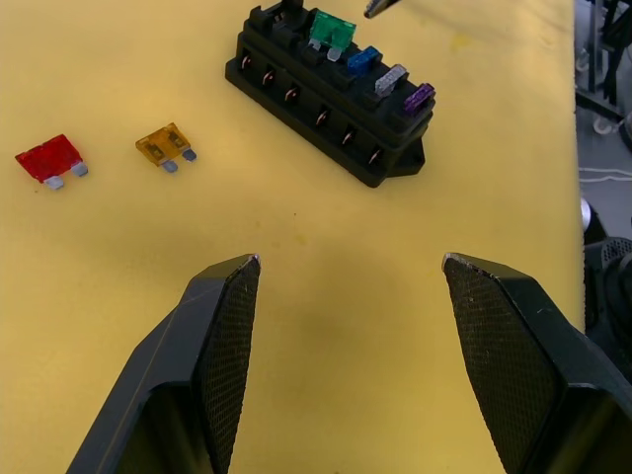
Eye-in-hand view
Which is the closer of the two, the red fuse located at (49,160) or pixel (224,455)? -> Pixel (224,455)
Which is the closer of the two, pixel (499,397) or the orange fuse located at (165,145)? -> Pixel (499,397)
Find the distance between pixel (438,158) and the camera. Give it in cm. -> 20.4 cm
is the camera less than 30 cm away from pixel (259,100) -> Yep
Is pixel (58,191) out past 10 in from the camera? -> Nope
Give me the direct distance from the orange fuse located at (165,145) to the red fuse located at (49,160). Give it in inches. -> 1.7 in
